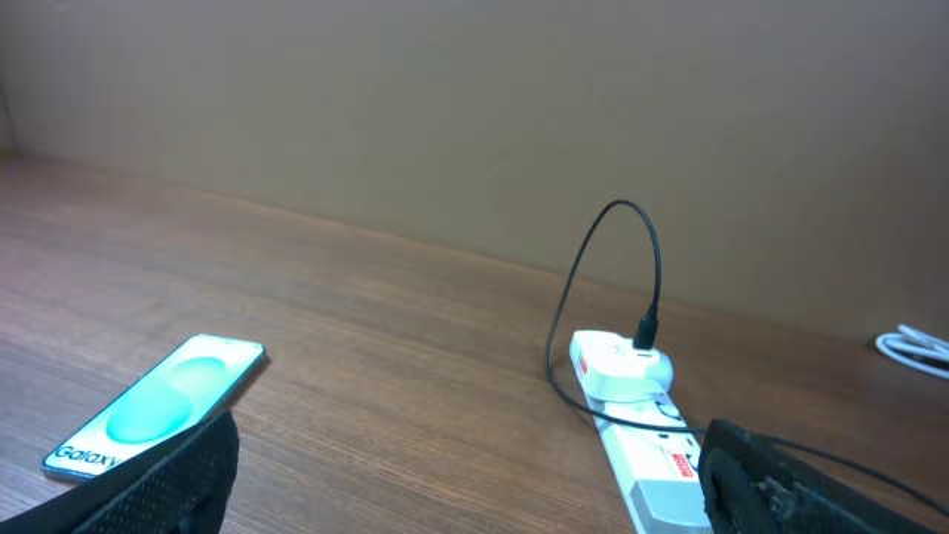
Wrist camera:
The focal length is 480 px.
**State whether the phone at pixel (186, 386) appears left or right of the gripper.**
left

**How far ahead of the fingertips is the phone at pixel (186, 386), measured along the gripper's pointing direction (inches)?**
8.2in

